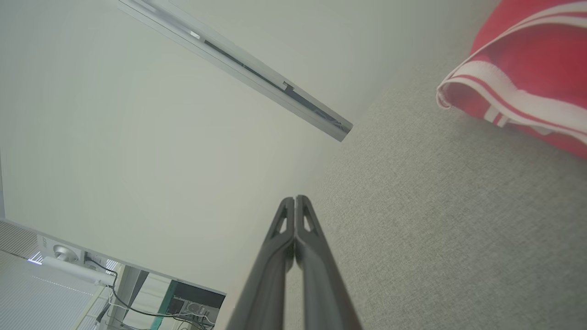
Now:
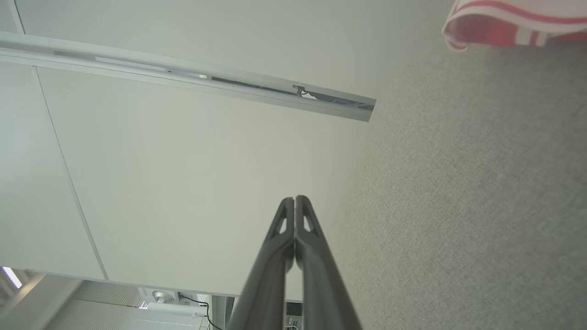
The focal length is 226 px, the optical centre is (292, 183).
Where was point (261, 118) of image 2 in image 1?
[242, 100]
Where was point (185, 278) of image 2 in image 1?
[101, 240]
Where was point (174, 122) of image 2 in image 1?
[148, 70]
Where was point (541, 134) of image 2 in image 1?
[480, 191]
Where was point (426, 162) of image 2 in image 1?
[386, 188]
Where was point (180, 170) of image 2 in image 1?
[136, 122]
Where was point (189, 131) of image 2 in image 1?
[161, 85]
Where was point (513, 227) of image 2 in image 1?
[441, 255]
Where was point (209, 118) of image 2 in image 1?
[187, 81]
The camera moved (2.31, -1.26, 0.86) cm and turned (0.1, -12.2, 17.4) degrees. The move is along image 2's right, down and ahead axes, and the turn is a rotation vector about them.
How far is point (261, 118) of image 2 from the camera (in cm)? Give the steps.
Same point in image 1: (242, 100)
Lens distortion: small
With the camera's turn undone = (242, 100) rotated by (-0.1, 12.2, -17.4) degrees = (269, 114)
Shift in x = 269 - 261 = 8 px, too small to triangulate
Estimated depth ≈ 69.8 cm
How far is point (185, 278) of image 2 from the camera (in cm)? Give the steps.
Same point in image 1: (101, 240)
Lens distortion: small
With the camera's turn undone = (101, 240) rotated by (-0.1, 12.2, -17.4) degrees = (192, 274)
Shift in x = 192 - 185 = 7 px, too small to triangulate
Estimated depth ≈ 106.0 cm
